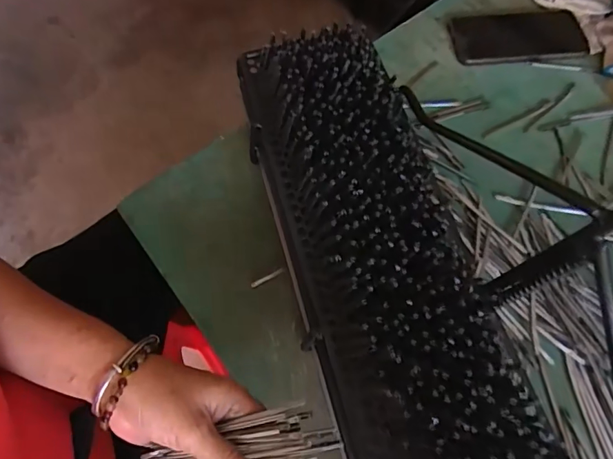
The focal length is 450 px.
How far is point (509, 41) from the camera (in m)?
0.571
